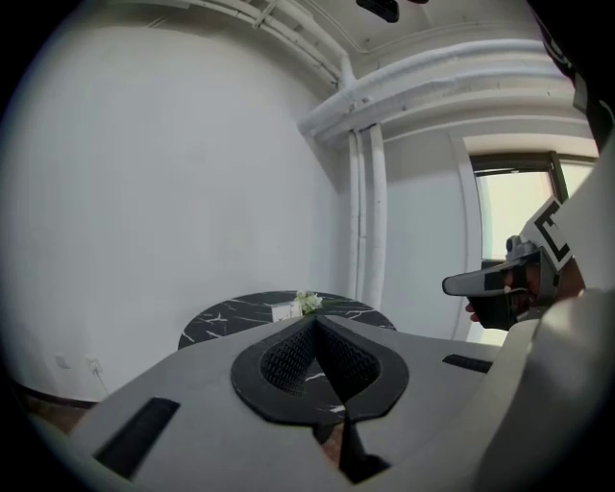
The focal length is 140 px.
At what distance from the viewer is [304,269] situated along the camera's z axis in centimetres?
108.5

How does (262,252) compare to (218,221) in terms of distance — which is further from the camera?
(262,252)

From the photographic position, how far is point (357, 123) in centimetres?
88.0

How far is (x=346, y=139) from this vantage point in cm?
114.7

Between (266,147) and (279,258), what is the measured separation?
29.35 inches

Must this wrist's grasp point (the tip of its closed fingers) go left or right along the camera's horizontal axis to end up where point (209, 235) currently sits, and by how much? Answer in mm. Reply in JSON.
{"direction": "left", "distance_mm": 512}

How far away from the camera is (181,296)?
54.1 centimetres

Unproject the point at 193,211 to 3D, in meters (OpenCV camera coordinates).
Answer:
(-0.562, -0.163, 0.588)

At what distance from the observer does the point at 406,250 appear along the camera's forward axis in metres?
0.926

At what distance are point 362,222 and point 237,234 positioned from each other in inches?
31.67

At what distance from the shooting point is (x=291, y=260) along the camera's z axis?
3.305 feet

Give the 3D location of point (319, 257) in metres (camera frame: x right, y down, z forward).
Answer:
(0.084, 0.097, 1.198)

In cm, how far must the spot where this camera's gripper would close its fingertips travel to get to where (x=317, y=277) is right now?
110.0

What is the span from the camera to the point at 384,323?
19.50 inches

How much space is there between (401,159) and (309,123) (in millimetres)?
783

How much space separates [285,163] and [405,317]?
1.419 metres

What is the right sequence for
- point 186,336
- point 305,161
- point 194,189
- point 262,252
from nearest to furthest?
point 186,336
point 194,189
point 262,252
point 305,161

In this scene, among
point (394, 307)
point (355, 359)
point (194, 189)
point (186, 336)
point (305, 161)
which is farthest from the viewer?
point (305, 161)

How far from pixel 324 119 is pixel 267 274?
1217mm

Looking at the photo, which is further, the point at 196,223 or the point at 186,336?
the point at 196,223

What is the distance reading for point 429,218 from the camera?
822 millimetres

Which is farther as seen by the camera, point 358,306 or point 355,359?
point 358,306

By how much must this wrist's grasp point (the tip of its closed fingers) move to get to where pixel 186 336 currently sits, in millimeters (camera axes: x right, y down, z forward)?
(-400, 240, 227)

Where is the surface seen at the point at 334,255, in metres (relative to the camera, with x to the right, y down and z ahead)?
(0.236, 0.090, 1.328)

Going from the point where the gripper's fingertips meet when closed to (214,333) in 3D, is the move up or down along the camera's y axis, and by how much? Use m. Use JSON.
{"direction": "down", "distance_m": 0.241}

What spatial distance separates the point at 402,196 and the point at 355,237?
487mm

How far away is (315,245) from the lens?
1.167 m
